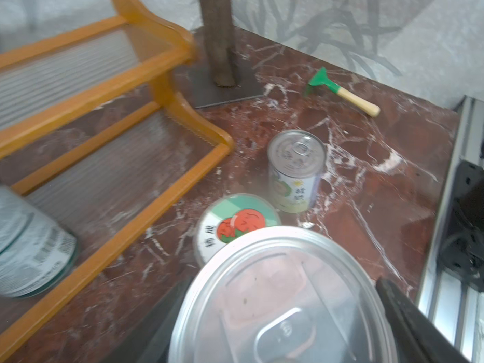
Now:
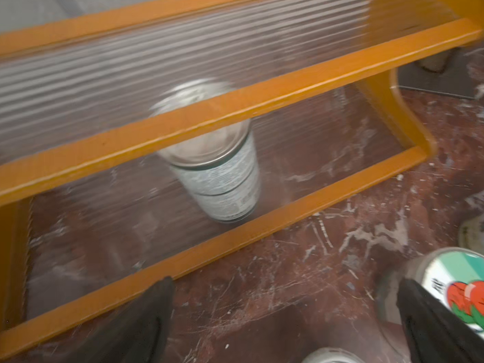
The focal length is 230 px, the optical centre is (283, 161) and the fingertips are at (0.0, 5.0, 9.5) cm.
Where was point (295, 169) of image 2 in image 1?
[122, 208]
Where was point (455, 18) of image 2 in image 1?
[174, 47]
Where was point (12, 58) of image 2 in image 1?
out of view
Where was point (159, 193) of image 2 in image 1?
out of view
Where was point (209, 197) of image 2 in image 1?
out of view
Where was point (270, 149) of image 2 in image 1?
[92, 204]
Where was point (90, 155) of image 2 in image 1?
out of view
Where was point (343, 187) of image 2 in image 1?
[163, 199]
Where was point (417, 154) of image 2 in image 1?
[221, 149]
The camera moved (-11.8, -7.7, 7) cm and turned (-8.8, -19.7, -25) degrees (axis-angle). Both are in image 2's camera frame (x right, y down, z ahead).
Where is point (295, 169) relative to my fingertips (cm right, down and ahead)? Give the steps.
In image 1: (122, 208)
Lens distortion: small
With the camera's turn undone = (122, 208) rotated by (8.8, 19.7, 25) degrees = (221, 123)
Shift in x = 221 − 295 = -74 px
Pixels from centre = 221 − 283 = -62 px
Depth = (focal length × move right − pixels from centre × move ahead) ÷ shift = (230 × (-11.8) − (-62) × 7) ÷ (-74) = (-2714 − (-434)) ÷ (-74) = -2280 ÷ (-74) = 30.8 cm
Right of the camera = (x − centre x) × depth ÷ focal length = (295 − 283) × 30.8 ÷ 230 = 1.6 cm
Down from the camera = (y − centre y) × depth ÷ focal length = (169 − 161) × 30.8 ÷ 230 = 1.1 cm
From the fingertips = (right, down, depth) − fingertips = (1.6, 1.1, 30.8) − (0.0, 5.0, 9.5) = (1.6, -3.9, 21.3) cm
Would the fingertips close on that exact spot? no
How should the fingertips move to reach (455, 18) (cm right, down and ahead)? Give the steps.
In image 1: (174, 47)
Lens distortion: small
With the camera's turn undone = (174, 47) rotated by (8.8, 19.7, 25) degrees = (318, -12)
Shift in x = 318 − 455 = -137 px
Pixels from centre = 318 − 283 = 35 px
Depth = (focal length × move right − pixels from centre × move ahead) ÷ shift = (230 × (-11.8) − 35 × 7) ÷ (-137) = (-2714 − 245) ÷ (-137) = -2959 ÷ (-137) = 21.6 cm
Right of the camera ≈ 16.3 cm
Down from the camera ≈ -12.6 cm
From the fingertips = (right, down, depth) − fingertips = (16.3, -12.6, 21.6) − (0.0, 5.0, 9.5) = (16.3, -17.6, 12.1) cm
Would the fingertips close on that exact spot? no
